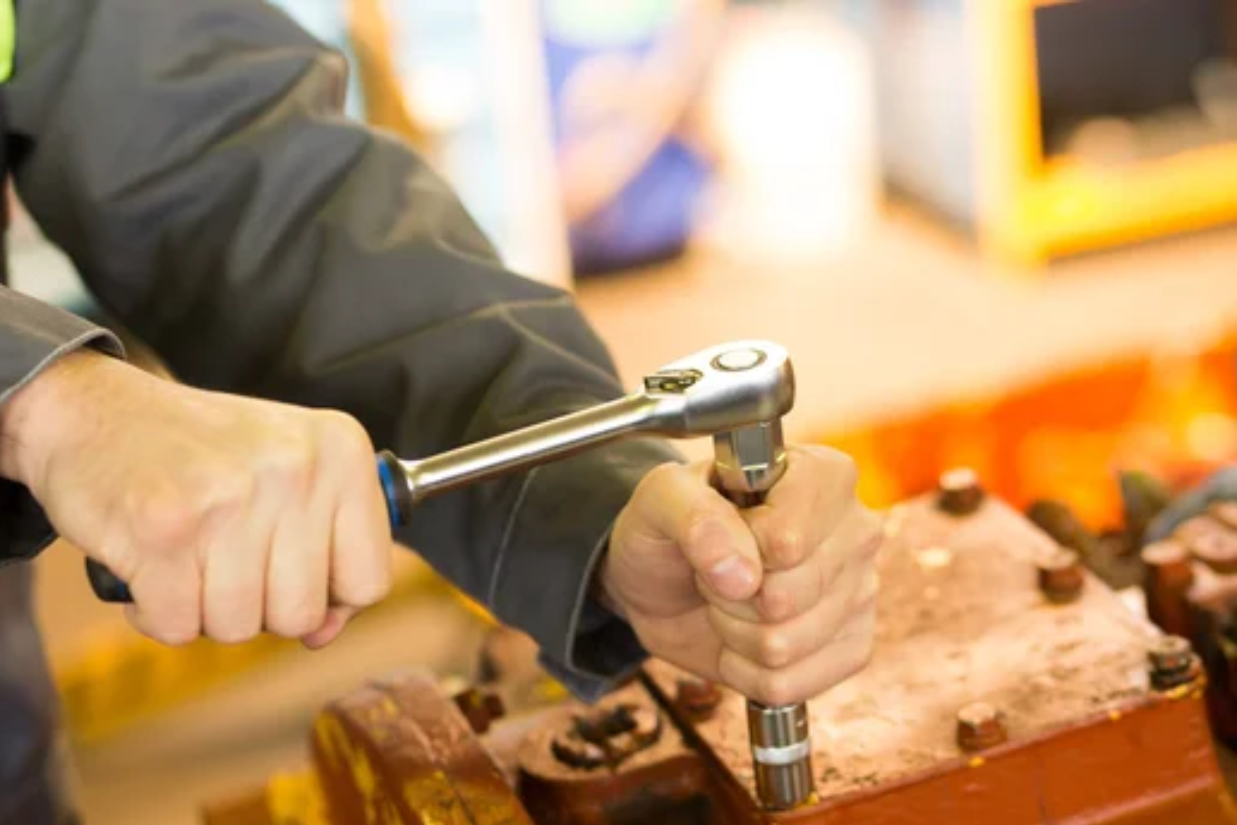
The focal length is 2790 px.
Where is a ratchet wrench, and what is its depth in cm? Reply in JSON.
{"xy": [672, 413], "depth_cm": 96.5}
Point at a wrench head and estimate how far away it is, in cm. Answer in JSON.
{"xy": [722, 389], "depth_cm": 96.5}
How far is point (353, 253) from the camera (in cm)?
114.8
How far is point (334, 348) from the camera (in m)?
1.15
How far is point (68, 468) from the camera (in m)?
0.92
